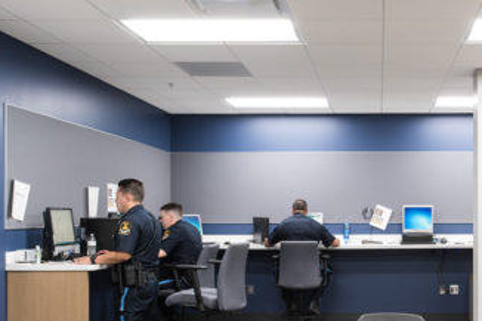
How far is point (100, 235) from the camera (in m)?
5.33
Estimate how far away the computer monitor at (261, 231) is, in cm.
757.4
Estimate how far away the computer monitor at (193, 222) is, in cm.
793.8
